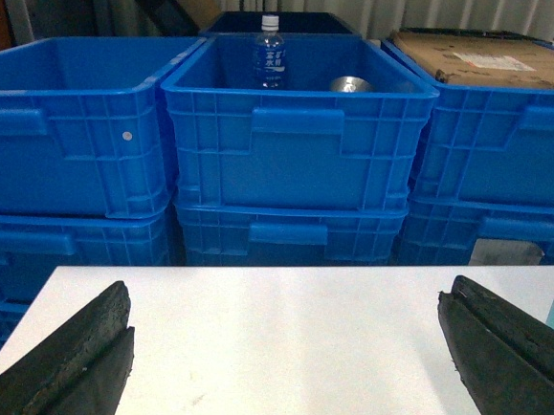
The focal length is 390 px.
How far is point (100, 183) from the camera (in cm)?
45.1
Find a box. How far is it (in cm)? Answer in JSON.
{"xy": [223, 236], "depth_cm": 53.3}
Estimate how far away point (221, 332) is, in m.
0.40
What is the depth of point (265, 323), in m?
0.41
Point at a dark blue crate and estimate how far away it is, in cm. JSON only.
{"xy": [301, 146], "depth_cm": 45.9}
